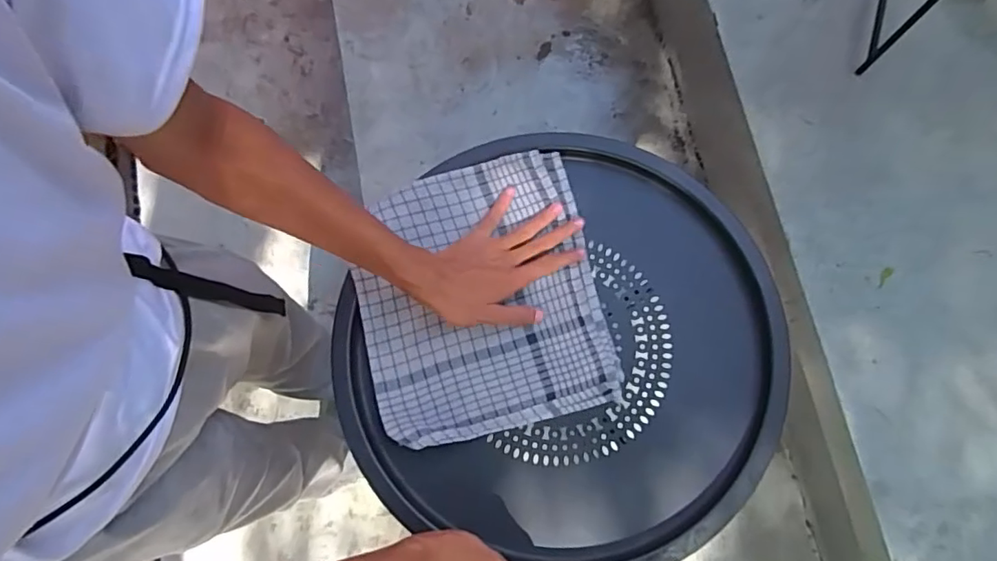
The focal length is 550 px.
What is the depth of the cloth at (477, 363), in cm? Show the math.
Endpoints: (453, 169), (518, 429)
Physical span: about 27.6 cm
Apparent span = sqrt((518 - 453)^2 + (429 - 169)^2) = 268 px
Depth = focal length * physical span / apparent span = 550 * 27.6 / 268 = 56.6 cm
